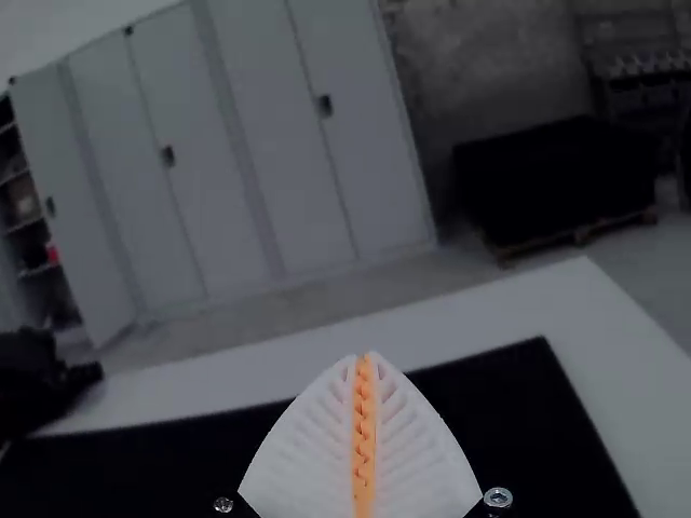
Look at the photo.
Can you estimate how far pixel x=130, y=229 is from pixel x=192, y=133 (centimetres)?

Around 76.6 centimetres

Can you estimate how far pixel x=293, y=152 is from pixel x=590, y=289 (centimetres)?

Around 263.4 centimetres

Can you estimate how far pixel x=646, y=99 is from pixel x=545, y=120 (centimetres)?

Around 75.5 centimetres

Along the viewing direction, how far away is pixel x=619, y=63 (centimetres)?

Around 334.1 centimetres

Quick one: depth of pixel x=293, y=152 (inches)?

Around 133.4 inches

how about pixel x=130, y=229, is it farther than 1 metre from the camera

Yes

